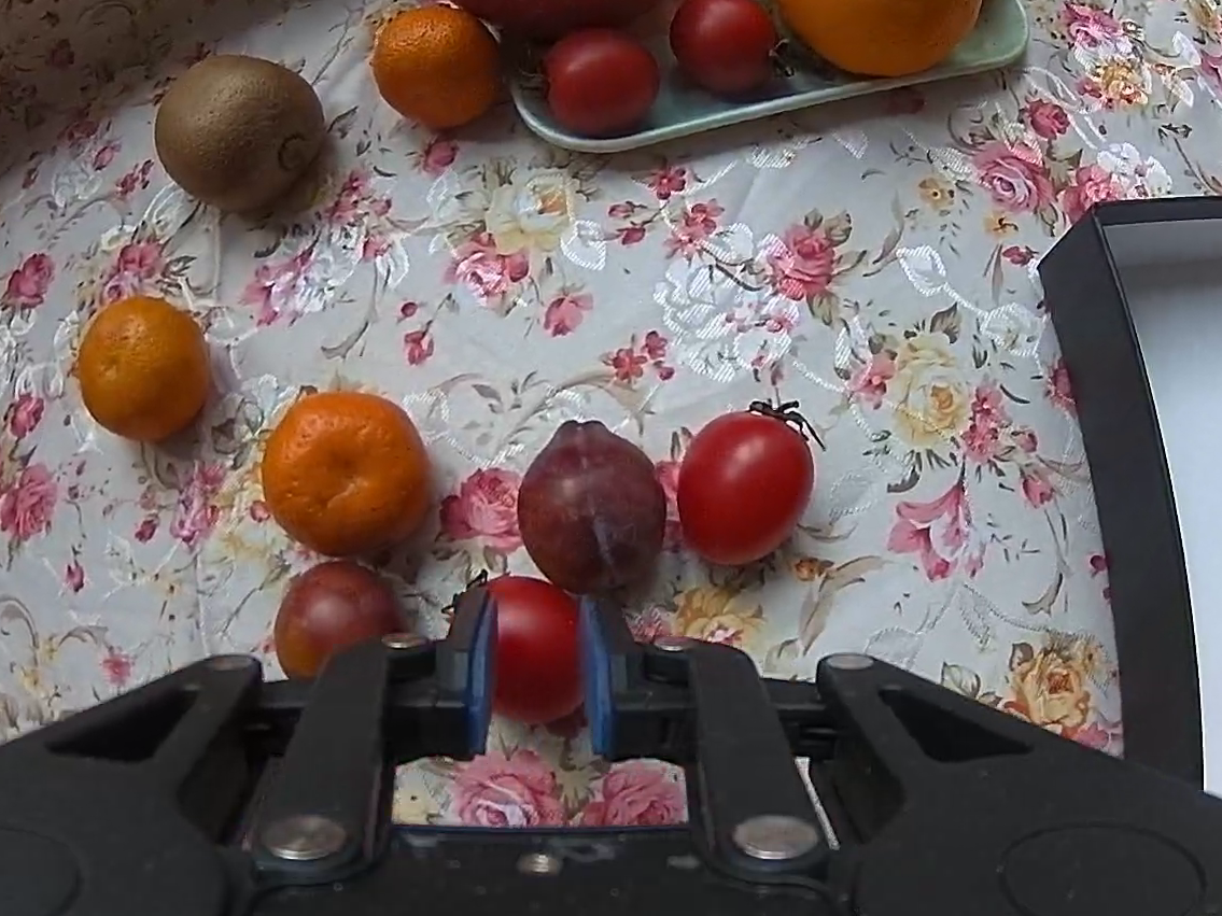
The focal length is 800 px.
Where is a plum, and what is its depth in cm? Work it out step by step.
Location: (593, 505)
Endpoints: (550, 580), (639, 448)
Size in the image = √((639 − 550)² + (580 − 448)²) = 159 px
Actual size ≈ 3.7 cm
Depth = focal length × actual size / size in the image = 800 × 3.7 / 159 = 18.6 cm
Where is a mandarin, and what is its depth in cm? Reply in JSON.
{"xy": [437, 67], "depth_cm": 22.2}
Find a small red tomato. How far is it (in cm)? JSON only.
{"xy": [536, 645], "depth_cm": 17.8}
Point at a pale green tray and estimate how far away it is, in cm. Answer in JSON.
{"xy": [749, 104], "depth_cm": 23.6}
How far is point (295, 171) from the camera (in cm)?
23.9
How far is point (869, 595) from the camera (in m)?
0.193
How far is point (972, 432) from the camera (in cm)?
20.0
